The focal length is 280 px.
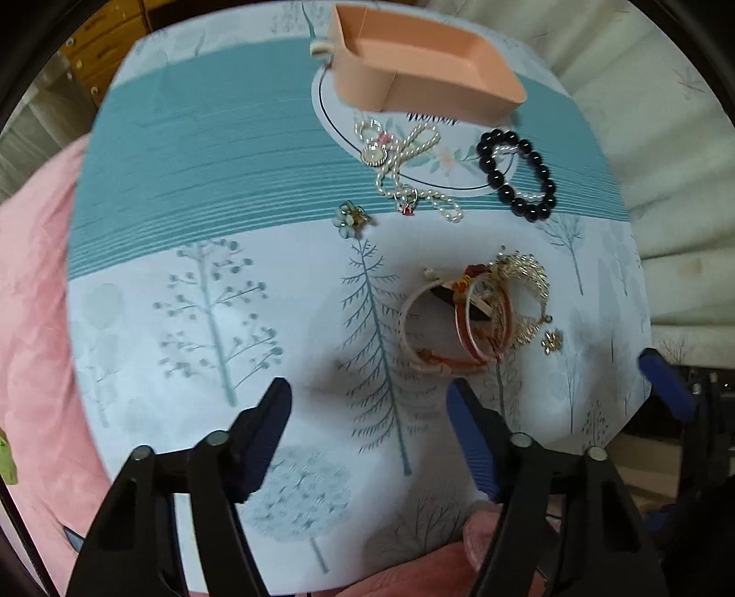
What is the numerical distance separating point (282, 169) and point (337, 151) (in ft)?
0.137

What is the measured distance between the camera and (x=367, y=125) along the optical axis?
0.187m

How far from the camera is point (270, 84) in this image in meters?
0.173

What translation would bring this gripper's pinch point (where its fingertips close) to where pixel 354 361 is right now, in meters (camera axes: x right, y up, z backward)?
(-0.007, 0.004, -0.041)

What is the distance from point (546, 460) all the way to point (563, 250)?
23.4 cm

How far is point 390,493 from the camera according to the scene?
0.170 meters

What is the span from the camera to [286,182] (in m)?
0.171

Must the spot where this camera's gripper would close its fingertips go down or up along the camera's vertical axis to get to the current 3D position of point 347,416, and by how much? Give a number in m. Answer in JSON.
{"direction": "down", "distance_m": 0.031}

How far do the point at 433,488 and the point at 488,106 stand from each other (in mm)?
316

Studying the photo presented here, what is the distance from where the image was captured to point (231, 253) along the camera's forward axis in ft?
0.527

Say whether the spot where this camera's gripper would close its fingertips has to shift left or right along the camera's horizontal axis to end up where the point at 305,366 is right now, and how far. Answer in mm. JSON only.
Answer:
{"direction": "left", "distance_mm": 36}

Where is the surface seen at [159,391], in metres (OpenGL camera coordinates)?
(-0.135, -0.052, -0.143)

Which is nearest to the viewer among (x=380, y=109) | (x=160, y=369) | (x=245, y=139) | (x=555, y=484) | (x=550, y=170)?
(x=555, y=484)

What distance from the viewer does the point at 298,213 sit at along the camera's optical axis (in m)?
0.171

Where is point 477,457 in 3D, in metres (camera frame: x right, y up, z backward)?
(0.036, -0.047, -0.077)

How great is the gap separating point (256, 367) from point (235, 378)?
1.6 cm

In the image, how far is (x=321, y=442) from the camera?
0.537 feet

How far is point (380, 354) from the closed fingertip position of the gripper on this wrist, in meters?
0.047

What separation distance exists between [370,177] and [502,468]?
0.612 ft

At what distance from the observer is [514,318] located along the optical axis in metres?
0.199

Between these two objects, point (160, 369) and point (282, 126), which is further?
point (282, 126)

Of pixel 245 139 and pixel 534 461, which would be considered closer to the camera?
pixel 534 461

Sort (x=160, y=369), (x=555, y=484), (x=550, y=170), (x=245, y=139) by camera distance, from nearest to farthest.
(x=555, y=484) → (x=160, y=369) → (x=245, y=139) → (x=550, y=170)

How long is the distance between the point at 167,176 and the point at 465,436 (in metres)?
0.240

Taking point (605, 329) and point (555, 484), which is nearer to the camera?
point (555, 484)

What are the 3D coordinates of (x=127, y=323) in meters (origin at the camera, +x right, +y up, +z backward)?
(-0.161, -0.008, -0.141)

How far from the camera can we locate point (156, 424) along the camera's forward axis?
0.460ft
